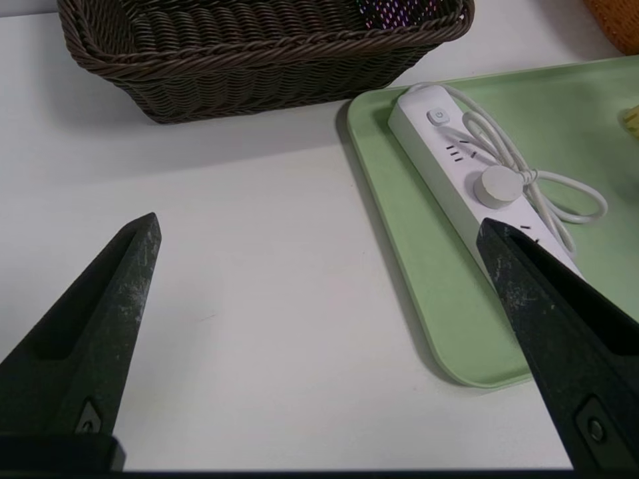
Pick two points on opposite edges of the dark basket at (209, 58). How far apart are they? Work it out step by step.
Physical size: about 26.1 cm
Edges: (76, 61), (417, 61)
Size in the image = 417 - 76 = 341 px
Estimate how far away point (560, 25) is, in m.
0.477
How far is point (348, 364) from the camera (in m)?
0.300
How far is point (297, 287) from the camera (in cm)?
32.1
